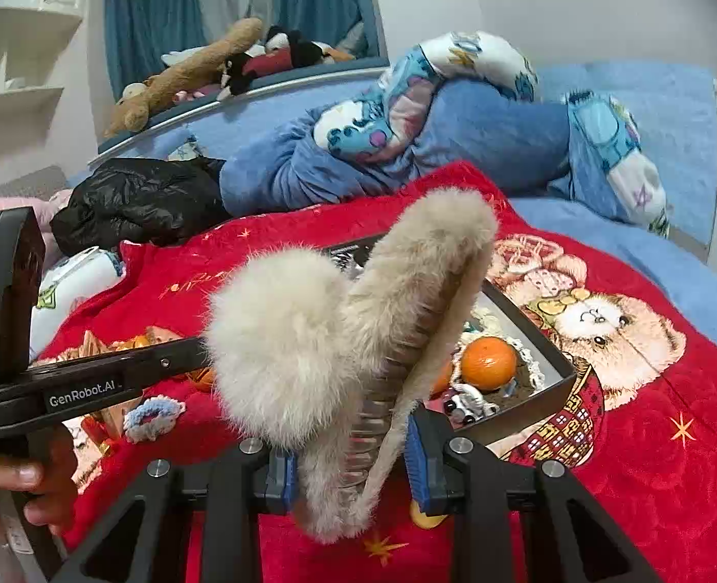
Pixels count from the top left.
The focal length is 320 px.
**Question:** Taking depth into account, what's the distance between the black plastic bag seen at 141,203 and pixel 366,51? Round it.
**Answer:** 121 cm

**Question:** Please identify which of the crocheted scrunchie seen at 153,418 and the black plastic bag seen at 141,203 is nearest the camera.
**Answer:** the crocheted scrunchie

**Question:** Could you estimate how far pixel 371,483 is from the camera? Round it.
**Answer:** 10 cm

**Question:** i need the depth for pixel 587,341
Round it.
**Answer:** 22 cm

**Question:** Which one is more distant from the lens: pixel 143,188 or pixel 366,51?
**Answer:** pixel 366,51

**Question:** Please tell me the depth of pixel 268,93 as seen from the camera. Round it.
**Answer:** 108 cm

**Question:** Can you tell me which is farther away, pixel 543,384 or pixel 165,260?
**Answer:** pixel 165,260

